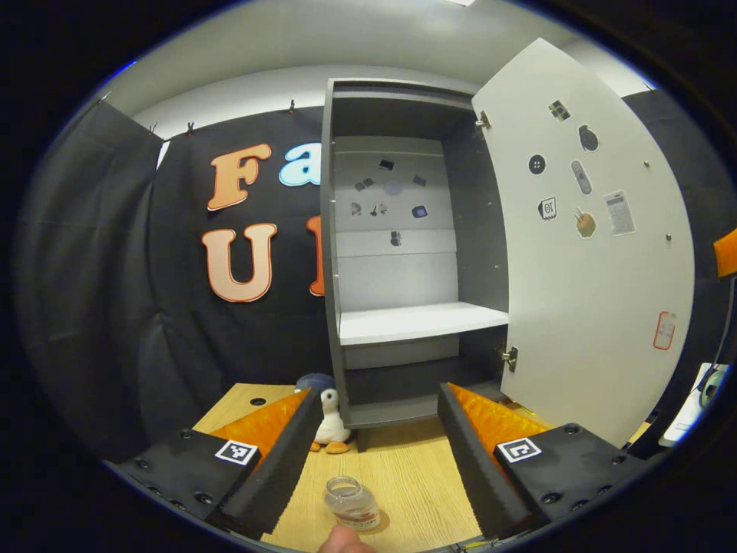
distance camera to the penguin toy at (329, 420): 44 centimeters
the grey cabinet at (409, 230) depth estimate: 69 centimeters
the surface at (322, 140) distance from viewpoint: 38 centimeters
